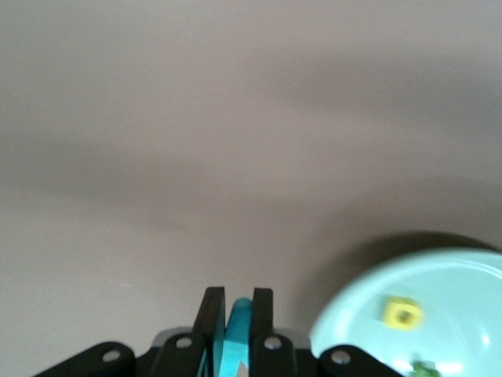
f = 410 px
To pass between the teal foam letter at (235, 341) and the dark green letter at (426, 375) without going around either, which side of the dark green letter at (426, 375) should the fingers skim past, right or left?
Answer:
left
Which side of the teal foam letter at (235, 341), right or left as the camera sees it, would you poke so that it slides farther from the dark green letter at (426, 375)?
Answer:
right
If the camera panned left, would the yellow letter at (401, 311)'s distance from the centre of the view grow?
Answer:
yes
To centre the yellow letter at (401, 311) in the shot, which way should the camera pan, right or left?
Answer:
right
